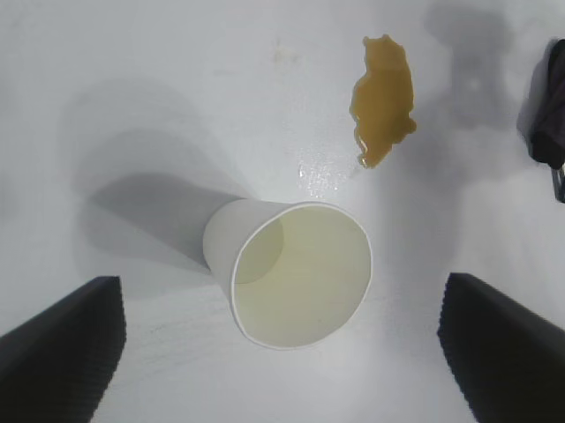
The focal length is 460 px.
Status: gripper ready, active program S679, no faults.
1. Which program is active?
S679
2. which of pixel column 109, row 32 and the cup at column 291, row 282 does the camera see from farther away
Reply in plain English.
Out of pixel column 109, row 32 and the cup at column 291, row 282, the one further from the camera is the cup at column 291, row 282.
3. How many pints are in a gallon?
Eight pints.
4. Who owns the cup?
The photo can't show who owns it.
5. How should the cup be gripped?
Gently, across its sides, without squeezing hard.
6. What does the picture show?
A pale cup lies on a light surface near a flat, irregular yellow-brown piece, with dark gripper fingers at the lower corners and a black object at the right edge.
